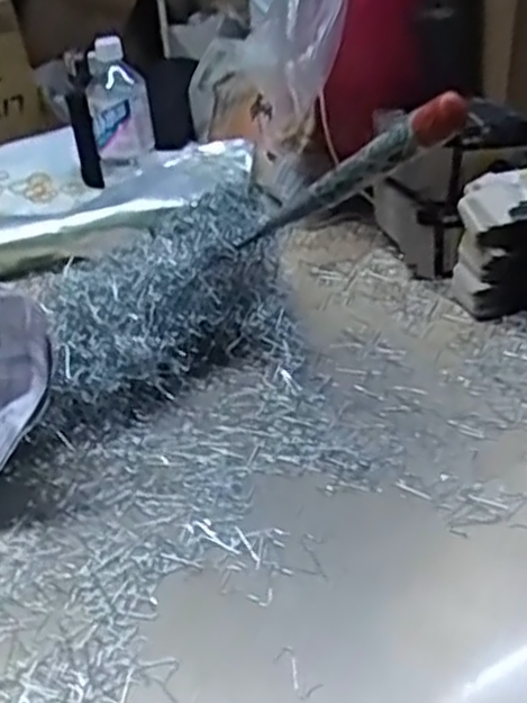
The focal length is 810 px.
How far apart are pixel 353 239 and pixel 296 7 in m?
0.246

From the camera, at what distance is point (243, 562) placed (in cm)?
53.7

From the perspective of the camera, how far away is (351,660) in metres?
0.471

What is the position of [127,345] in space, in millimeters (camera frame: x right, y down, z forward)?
(-112, -4, 664)

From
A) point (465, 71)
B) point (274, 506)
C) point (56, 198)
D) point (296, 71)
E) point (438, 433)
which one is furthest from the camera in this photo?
point (56, 198)

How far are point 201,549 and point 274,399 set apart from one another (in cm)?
17.7

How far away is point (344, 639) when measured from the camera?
1.580ft

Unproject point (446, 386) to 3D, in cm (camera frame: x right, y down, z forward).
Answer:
(15.3, 3.0, 68.4)

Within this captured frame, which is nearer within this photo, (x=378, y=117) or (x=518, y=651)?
(x=518, y=651)

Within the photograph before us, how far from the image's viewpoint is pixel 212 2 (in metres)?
2.471

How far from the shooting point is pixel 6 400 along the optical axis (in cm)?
60.3

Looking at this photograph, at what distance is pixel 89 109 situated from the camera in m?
1.035

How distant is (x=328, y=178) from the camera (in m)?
0.612

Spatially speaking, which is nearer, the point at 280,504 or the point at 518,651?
the point at 518,651

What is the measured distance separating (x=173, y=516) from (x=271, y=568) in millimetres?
86

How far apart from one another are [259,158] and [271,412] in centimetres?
46.2

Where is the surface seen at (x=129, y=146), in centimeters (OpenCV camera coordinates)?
(-16.8, -25.5, 103.0)

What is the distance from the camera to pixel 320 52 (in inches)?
32.03

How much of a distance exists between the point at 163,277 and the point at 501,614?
0.377 m

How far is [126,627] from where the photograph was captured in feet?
1.625

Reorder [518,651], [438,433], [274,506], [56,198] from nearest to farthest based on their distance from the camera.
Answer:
[518,651] < [274,506] < [438,433] < [56,198]

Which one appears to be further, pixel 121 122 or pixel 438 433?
pixel 121 122

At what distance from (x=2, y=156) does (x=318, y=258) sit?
53.9 cm
